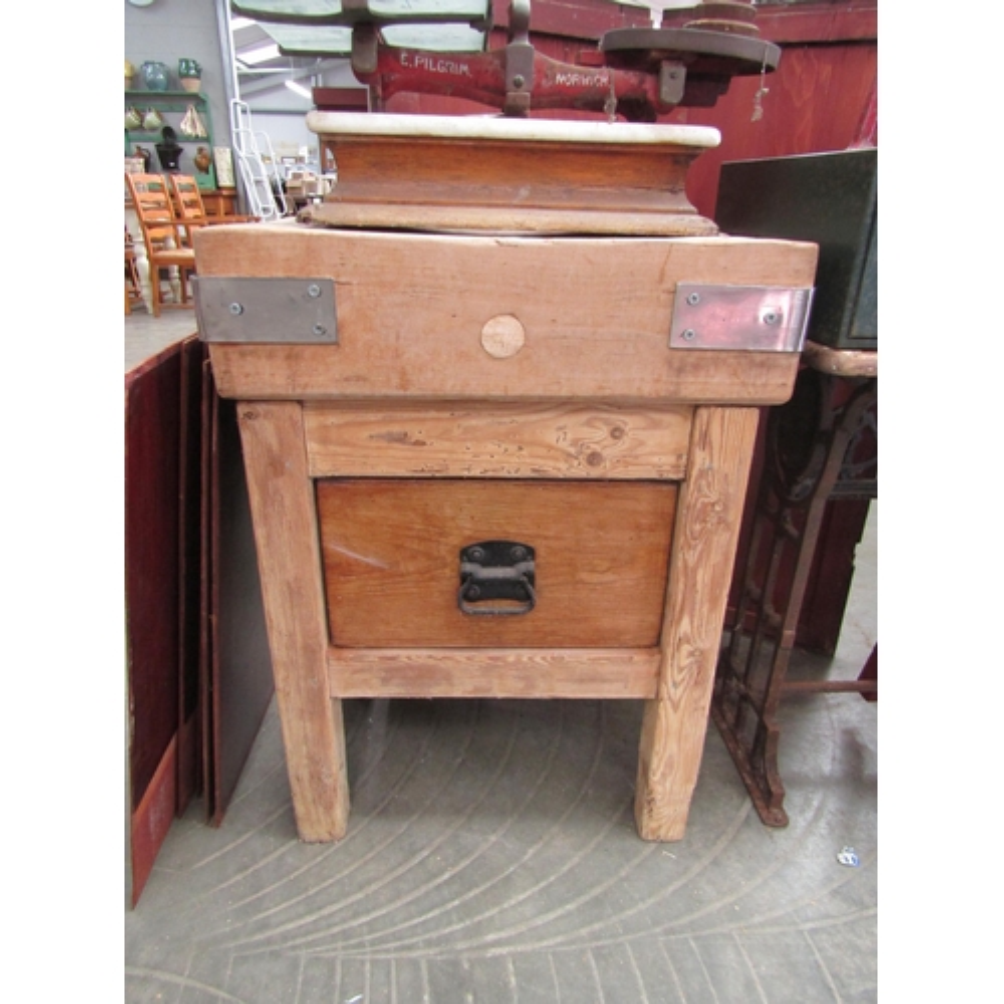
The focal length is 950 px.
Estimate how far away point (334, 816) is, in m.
1.25
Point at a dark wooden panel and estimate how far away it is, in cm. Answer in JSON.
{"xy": [153, 559], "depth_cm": 117.0}
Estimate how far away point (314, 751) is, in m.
1.20
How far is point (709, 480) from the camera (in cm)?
107.0
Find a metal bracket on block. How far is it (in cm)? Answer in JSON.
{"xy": [739, 318], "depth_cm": 98.0}
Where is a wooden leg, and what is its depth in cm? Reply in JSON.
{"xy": [294, 615], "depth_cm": 112.2}
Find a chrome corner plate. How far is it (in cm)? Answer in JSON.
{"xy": [266, 310], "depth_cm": 96.0}
